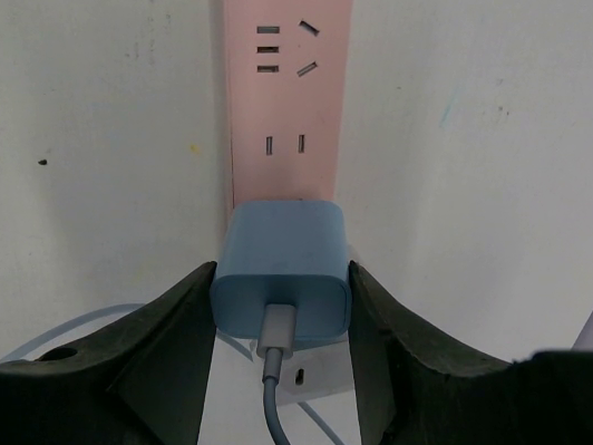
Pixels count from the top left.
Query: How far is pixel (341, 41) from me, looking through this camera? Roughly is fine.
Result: ~0.15 meters
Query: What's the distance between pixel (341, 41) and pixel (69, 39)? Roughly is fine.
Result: ~0.10 meters
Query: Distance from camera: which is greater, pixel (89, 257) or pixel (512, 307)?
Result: Pixel (512, 307)
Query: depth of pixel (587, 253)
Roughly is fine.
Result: ~0.29 meters
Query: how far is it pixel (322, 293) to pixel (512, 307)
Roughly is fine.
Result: ~0.23 meters
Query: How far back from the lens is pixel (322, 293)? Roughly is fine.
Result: ~0.13 meters
